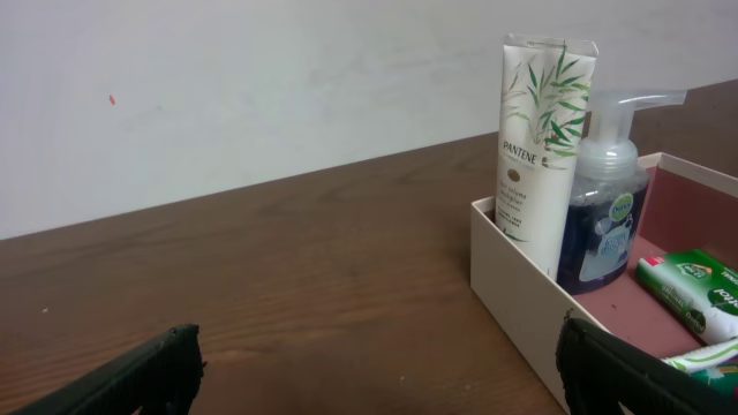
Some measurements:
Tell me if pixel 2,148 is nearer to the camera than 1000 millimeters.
Yes
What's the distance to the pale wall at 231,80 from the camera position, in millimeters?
~530 millimeters
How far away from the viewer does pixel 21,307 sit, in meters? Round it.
~0.41 meters
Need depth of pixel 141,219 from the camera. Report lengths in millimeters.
~558 millimeters
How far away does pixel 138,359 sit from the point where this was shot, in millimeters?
~73 millimeters
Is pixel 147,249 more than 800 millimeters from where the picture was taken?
No
